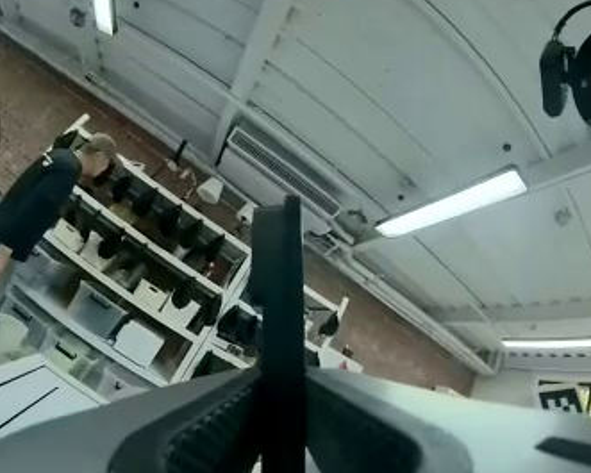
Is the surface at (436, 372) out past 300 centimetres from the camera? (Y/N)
Y
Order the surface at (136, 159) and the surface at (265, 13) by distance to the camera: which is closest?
The surface at (265, 13)
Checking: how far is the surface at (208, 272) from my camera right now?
236 centimetres
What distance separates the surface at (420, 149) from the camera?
200 centimetres
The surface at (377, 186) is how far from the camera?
260 centimetres
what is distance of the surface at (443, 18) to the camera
116 centimetres
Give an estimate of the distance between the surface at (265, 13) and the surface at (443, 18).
107 centimetres
